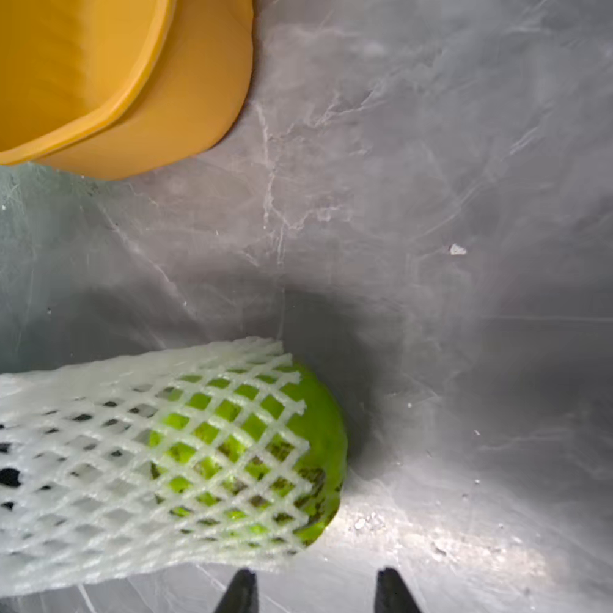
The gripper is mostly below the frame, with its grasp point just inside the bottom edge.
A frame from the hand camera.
### Distance between end-effector fingertips and the netted custard apple at 277,446? Tell me briefly.
4.7 cm, roughly.

